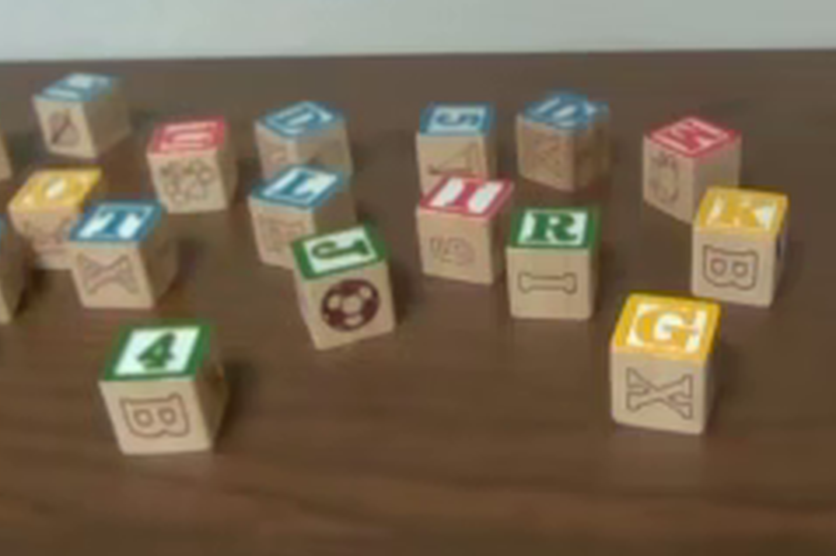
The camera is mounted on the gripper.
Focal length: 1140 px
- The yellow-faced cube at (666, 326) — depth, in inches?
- about 13.9 in
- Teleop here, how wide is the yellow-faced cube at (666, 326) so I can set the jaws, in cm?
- about 3.1 cm
